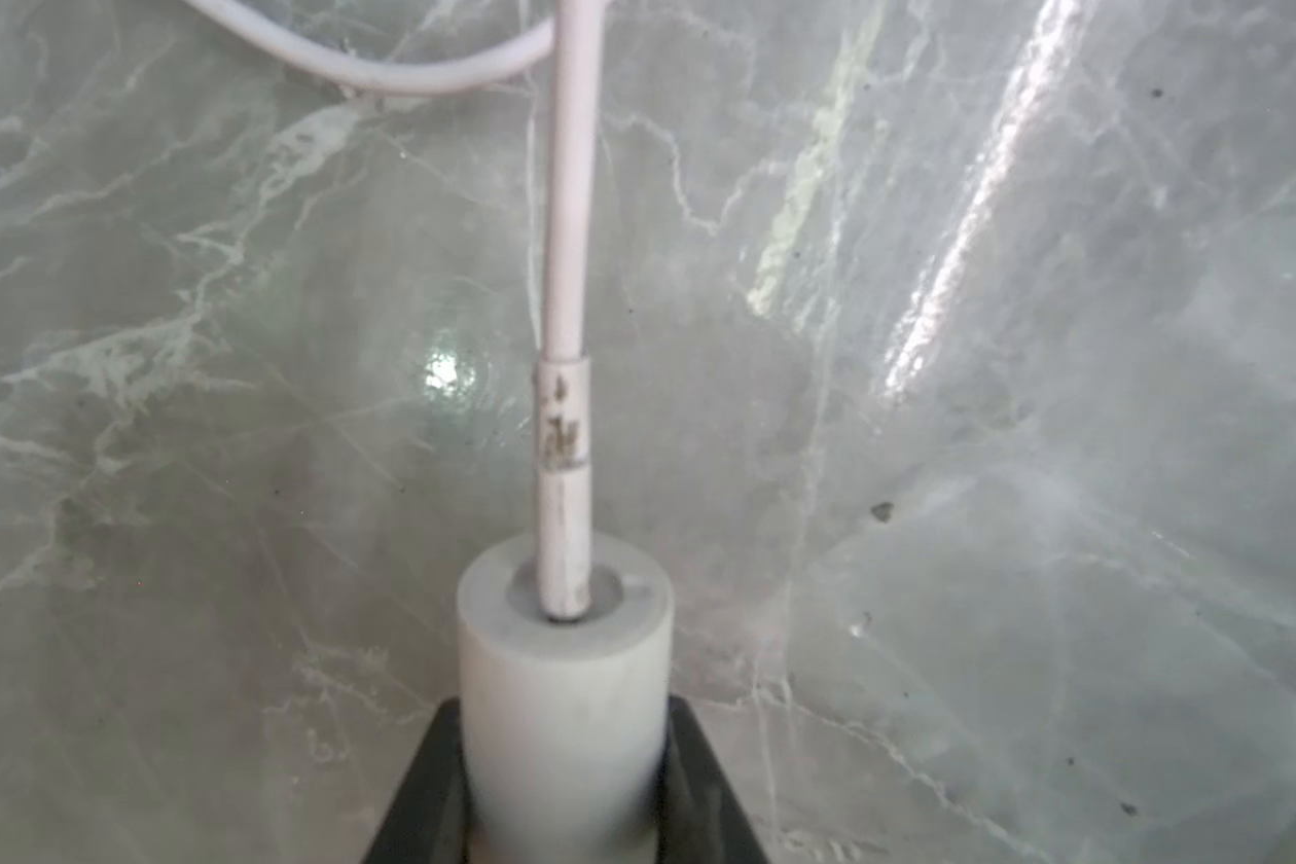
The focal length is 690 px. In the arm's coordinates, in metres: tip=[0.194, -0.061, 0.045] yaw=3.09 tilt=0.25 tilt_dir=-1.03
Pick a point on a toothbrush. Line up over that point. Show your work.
Toothbrush: at (562, 655)
Going straight down, the gripper lands at: (569, 733)
Offset right in the image ~ 0.002 m
Offset up in the image ~ 0.028 m
Image right, in the arm's axes = (cos(yaw), sin(yaw)) = (cos(3.09), sin(3.09)) = (-0.999, 0.052)
Image up, in the arm's axes = (-sin(yaw), cos(yaw)) = (-0.052, -0.999)
Move = offset right * image right + offset up * image up = 0.002 * (-0.999, 0.052) + 0.028 * (-0.052, -0.999) = (-0.003, -0.028) m
Goal = tip + move = (0.194, -0.061) + (-0.003, -0.028) = (0.191, -0.089) m
Length of the move = sqrt((-0.003)**2 + (-0.028)**2) = 0.028 m
Lined up already (within 0.02 m)? 0.028 >= 0.02, so no
